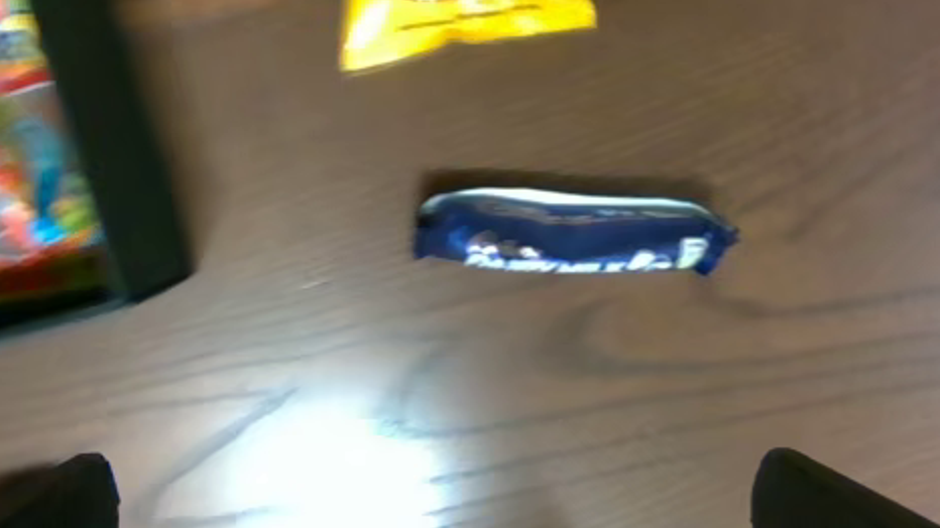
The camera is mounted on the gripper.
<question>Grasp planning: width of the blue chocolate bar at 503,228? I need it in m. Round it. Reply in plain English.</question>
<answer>In reality, the blue chocolate bar at 503,228 is 0.04 m wide.</answer>
